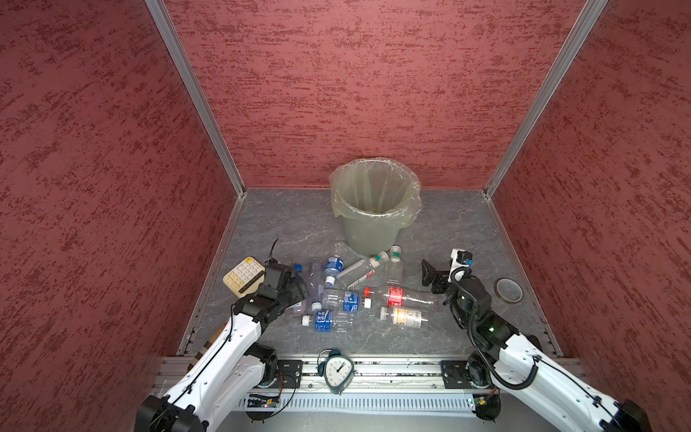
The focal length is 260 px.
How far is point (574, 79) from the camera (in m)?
0.794
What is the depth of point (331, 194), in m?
0.852
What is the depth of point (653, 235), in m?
0.586
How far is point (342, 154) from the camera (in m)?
1.113
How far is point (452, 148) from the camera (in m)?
1.084
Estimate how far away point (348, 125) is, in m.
0.998
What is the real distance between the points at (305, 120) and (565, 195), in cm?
92.1
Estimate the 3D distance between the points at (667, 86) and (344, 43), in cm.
77.8
